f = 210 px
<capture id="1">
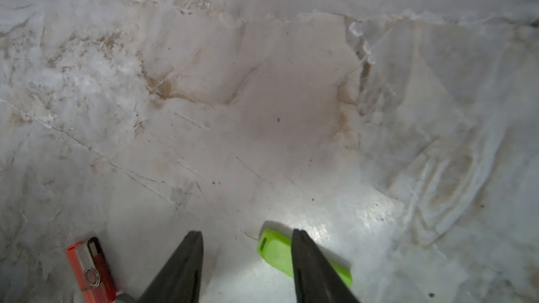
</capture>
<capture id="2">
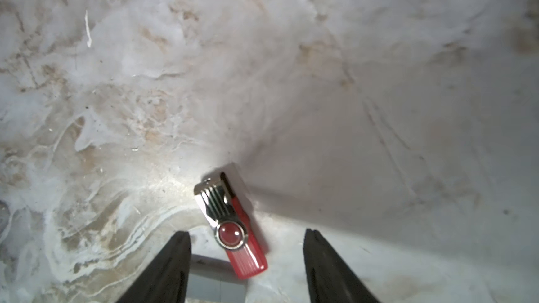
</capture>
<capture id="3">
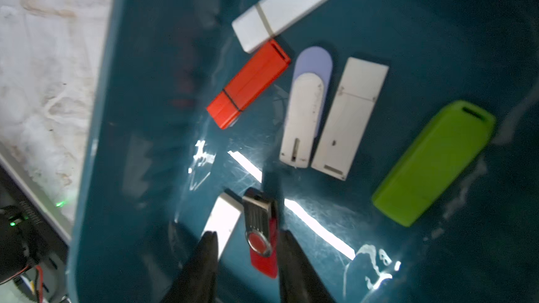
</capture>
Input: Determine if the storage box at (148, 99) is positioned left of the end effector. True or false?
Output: True.
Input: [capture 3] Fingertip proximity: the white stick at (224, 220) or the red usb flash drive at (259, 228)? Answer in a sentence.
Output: The red usb flash drive is closer.
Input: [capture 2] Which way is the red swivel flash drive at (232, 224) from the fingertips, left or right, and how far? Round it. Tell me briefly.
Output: Close to 1 cm to the left.
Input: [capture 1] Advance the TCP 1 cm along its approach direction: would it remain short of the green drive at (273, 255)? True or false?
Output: True.
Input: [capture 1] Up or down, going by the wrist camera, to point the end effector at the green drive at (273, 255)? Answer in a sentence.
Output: Shift down, then it points at the green drive at (273, 255).
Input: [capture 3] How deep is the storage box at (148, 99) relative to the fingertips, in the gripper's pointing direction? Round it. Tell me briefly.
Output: Around 3 cm forward.
